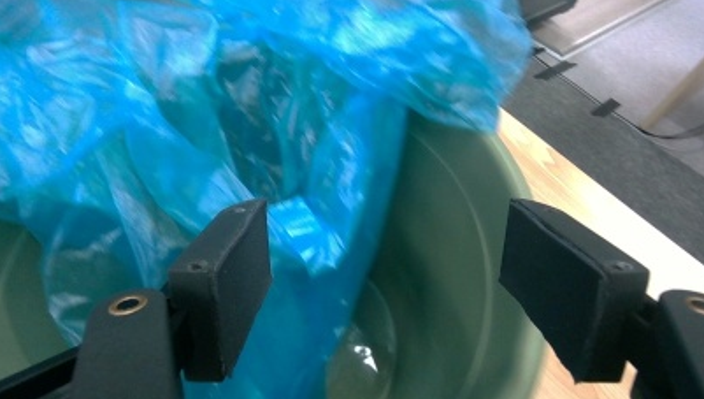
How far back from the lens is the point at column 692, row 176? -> About 130.0 centimeters.
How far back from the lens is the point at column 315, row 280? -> About 17.8 centimeters.
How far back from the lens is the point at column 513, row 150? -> About 42.8 centimeters.
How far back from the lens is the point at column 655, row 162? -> About 132.8 centimeters.
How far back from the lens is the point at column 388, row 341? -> About 26.6 centimeters.
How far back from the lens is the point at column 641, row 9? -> About 189.1 centimeters.
